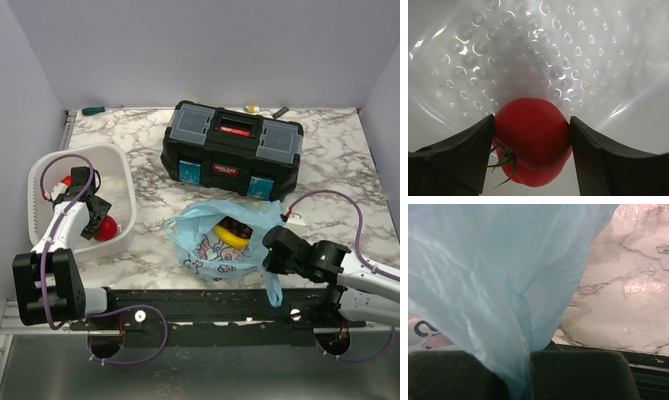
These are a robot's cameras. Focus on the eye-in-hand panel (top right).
How far is it from the fingertips to the red tomato at pixel column 530, row 143? In cm, please.
3.2cm.
